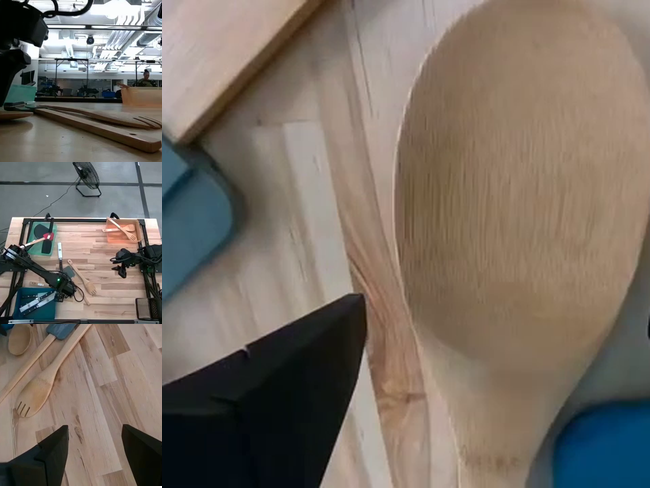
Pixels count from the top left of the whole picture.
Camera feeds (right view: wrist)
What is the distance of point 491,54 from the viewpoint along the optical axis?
0.308 ft

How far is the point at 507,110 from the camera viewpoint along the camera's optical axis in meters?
0.097

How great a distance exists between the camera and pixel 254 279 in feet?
0.405

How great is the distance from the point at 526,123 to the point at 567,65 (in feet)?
0.050

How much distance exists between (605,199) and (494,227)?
27 millimetres

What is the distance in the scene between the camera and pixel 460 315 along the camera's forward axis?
0.371 feet

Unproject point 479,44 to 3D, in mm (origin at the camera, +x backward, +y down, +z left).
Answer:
(-93, -43, -16)

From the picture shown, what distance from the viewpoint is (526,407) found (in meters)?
0.120

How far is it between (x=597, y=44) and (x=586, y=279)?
2.13 inches

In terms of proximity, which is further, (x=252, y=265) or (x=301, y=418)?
(x=252, y=265)

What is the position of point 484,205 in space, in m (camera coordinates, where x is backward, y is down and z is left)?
(-0.104, -0.009, -0.019)

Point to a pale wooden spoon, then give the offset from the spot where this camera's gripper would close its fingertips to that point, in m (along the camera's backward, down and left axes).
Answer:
[522,203], offset (0.004, -0.030, -0.002)

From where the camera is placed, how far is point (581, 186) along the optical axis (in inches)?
3.88

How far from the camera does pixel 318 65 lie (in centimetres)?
10.4

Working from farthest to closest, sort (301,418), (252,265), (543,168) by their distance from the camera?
(252,265) → (543,168) → (301,418)

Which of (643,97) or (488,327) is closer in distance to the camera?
(643,97)

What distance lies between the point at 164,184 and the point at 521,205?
0.083 meters

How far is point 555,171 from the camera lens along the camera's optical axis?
0.325 ft
